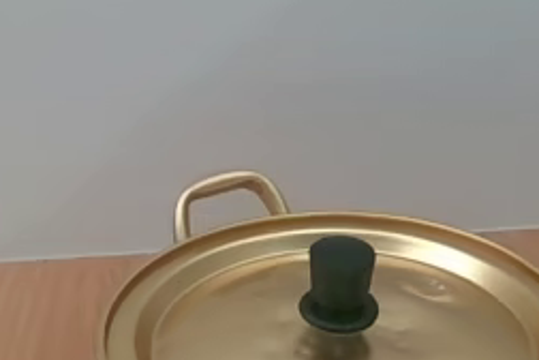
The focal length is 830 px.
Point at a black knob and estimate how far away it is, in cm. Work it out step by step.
Location: (339, 305)
Edge pixels: (339, 236), (339, 333)
Size in pixels = 333 - 236 = 97 px
Real size ≈ 3.3 cm
Distance from the camera = focal length * real size / size in pixels = 830 * 3.3 / 97 = 28.2 cm
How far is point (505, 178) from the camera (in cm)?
50.2
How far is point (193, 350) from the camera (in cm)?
29.1
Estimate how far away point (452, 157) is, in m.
0.493
